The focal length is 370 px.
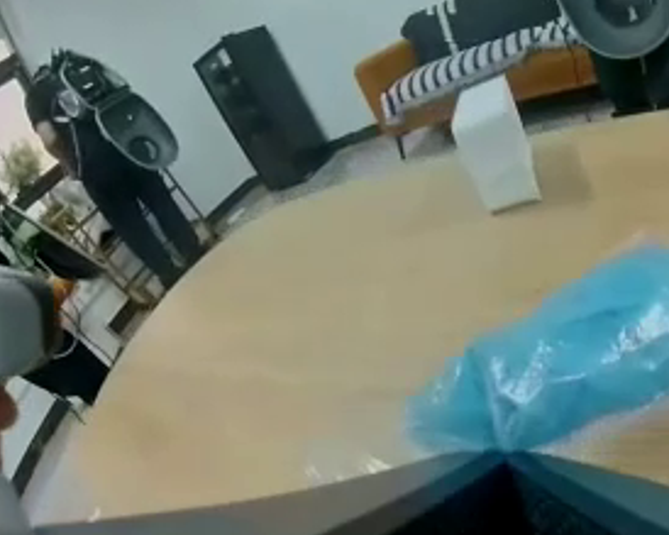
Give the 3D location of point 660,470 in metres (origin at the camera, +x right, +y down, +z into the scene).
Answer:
(0.121, 0.087, 0.096)

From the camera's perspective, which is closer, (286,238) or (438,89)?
(286,238)

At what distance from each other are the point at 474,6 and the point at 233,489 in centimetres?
218.4

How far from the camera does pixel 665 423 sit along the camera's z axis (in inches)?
4.15

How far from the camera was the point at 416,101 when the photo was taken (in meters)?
1.572

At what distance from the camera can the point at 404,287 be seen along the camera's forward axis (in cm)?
29.4

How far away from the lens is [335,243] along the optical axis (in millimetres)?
427

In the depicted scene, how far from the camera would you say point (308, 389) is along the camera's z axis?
27.4cm

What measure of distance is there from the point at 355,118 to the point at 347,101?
0.130 m

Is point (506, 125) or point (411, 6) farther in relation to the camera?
point (411, 6)

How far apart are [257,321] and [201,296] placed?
7.60 inches

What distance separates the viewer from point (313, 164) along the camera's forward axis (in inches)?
107.29

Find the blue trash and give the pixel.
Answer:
[589,345]

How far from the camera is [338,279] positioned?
36.4 cm

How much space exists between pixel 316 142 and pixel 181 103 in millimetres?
1192

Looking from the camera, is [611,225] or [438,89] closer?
[611,225]

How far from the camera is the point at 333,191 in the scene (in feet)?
1.849

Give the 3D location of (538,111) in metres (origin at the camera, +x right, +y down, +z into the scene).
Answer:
(0.927, -0.792, 1.525)
